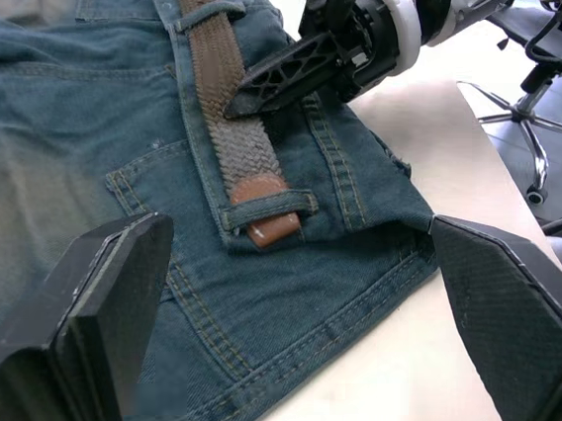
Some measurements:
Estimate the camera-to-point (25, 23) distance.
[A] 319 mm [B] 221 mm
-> A
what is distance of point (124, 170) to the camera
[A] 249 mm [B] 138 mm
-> A
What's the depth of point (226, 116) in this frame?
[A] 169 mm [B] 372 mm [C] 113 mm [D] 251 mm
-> D
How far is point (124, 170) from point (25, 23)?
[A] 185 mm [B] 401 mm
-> A
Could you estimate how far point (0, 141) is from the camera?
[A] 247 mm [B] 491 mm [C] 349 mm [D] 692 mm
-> A
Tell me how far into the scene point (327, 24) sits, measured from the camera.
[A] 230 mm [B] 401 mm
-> A
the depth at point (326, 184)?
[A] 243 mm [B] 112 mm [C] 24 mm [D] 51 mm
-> A
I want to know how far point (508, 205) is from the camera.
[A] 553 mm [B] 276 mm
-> B
